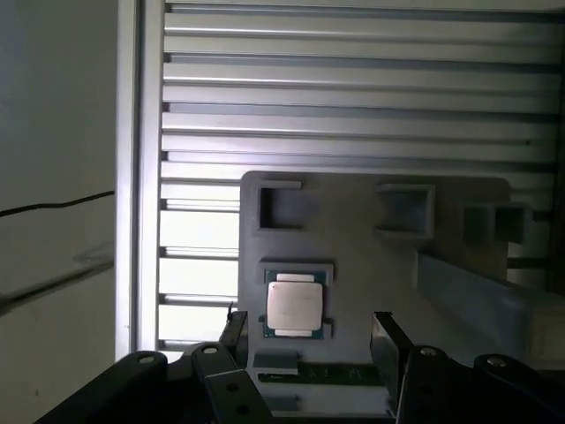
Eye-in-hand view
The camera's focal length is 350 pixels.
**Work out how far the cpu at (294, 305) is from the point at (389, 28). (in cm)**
about 23.3 centimeters

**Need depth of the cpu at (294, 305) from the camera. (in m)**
about 0.269 meters

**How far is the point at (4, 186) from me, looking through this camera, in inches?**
about 44.5 inches

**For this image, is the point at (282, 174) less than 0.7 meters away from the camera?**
yes

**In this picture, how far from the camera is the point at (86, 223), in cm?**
about 113.7 centimeters

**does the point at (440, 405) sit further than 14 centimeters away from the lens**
no

